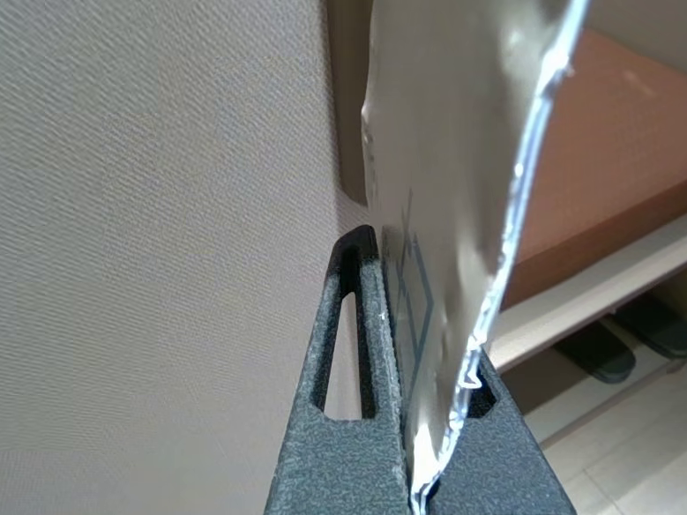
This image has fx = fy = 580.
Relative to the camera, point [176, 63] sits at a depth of 14.6 cm.
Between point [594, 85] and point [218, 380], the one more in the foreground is point [218, 380].
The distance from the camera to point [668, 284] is 105.9 cm.
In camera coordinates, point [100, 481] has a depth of 23.1 cm.
